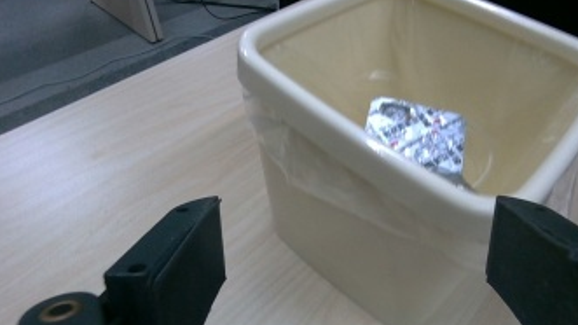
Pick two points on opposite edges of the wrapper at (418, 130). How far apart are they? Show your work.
Actual span ≈ 6.0 cm
Endpoints: (371, 108), (464, 152)
Span in the image = √((464 - 371)² + (152 - 108)²) = 103 px
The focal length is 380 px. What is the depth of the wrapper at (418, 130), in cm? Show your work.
Depth = focal length × actual span / span in the image = 380 × 6.0 / 103 = 22.1 cm
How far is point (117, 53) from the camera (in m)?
1.53
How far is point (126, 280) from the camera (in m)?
0.06
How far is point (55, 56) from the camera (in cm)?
149.8
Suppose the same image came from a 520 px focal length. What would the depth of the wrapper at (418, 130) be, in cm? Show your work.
Depth = focal length × actual span / span in the image = 520 × 6.0 / 103 = 30.3 cm
